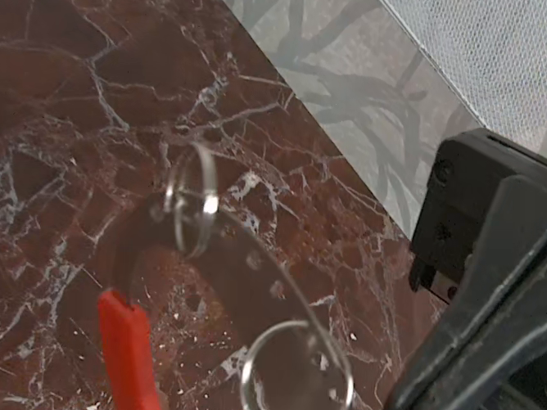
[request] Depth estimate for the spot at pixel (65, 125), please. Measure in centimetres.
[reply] 53.7
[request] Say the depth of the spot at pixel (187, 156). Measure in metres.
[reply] 0.596
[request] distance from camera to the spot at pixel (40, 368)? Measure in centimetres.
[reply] 41.6
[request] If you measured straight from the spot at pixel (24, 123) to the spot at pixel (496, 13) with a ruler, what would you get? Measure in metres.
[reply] 0.514
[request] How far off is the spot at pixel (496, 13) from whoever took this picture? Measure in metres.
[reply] 0.628
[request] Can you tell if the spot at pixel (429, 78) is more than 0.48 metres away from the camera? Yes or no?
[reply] Yes
